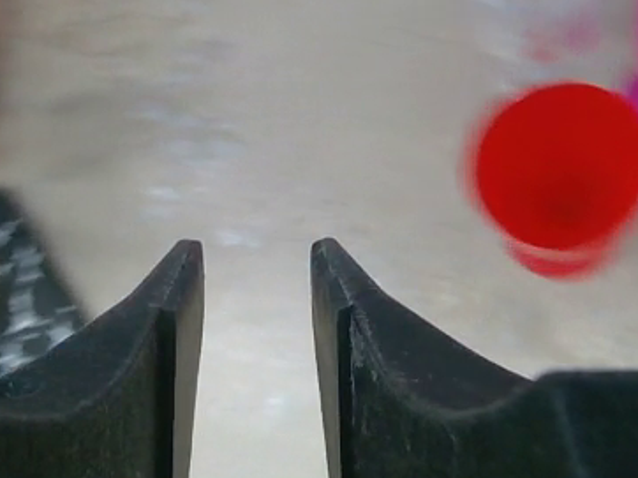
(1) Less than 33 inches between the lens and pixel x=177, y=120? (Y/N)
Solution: Y
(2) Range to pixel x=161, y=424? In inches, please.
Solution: Its depth is about 3.6 inches.
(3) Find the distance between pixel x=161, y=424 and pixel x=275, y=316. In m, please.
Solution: About 0.445 metres, straight-line.
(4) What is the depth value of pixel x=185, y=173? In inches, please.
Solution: About 22.6 inches from the camera.
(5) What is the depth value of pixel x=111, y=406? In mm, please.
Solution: It's 66 millimetres away.
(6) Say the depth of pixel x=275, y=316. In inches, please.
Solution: About 21.1 inches from the camera.
